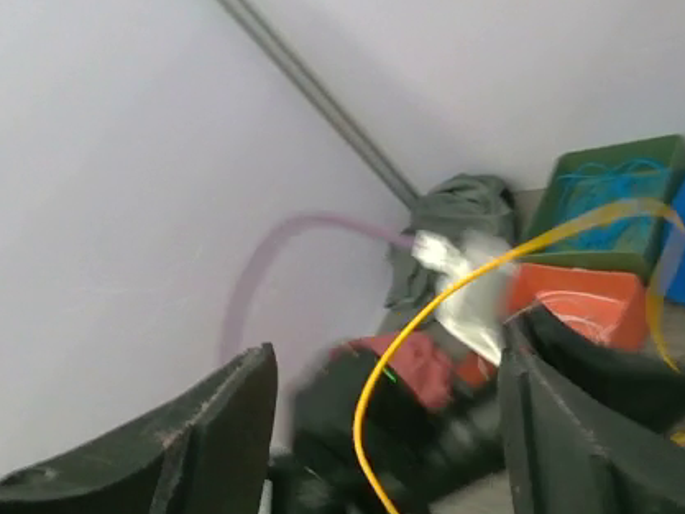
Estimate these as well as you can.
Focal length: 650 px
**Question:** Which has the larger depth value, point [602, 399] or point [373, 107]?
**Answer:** Point [373, 107].

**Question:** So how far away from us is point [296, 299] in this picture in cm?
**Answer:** 103.5 centimetres.

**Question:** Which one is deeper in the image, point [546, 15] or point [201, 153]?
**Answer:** Point [201, 153].

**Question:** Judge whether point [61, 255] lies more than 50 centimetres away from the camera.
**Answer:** Yes.

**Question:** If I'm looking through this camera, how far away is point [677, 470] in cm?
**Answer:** 7.2 centimetres.

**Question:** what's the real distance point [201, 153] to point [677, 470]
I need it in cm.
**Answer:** 92.1 centimetres.

